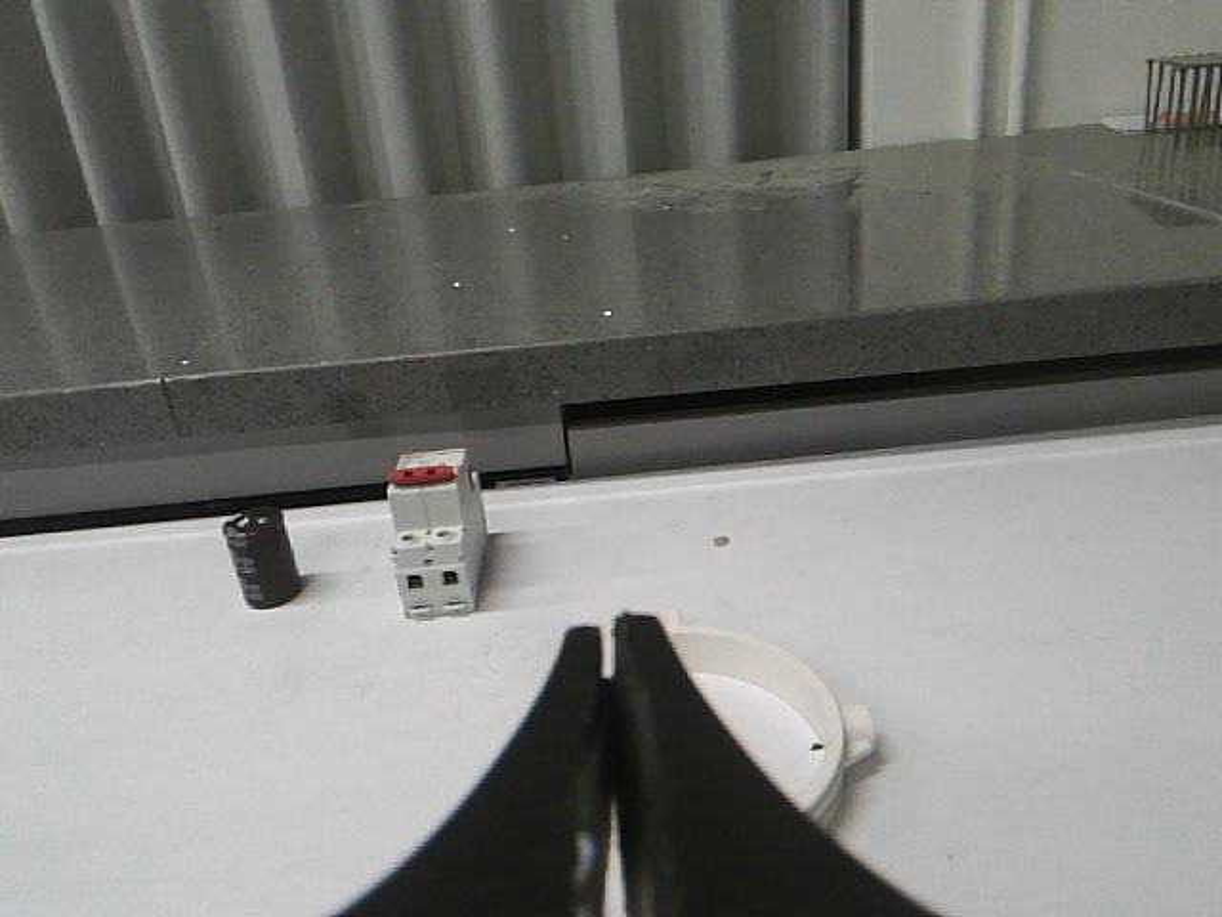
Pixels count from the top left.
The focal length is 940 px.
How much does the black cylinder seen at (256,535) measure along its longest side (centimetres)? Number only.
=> 5.3
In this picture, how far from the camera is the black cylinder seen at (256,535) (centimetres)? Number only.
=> 48.5
